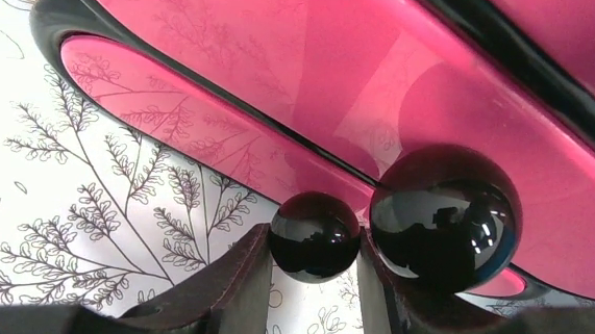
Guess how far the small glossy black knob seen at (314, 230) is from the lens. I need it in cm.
Around 12.7 cm.
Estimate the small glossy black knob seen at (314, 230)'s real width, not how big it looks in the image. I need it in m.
I'd put it at 0.029 m.
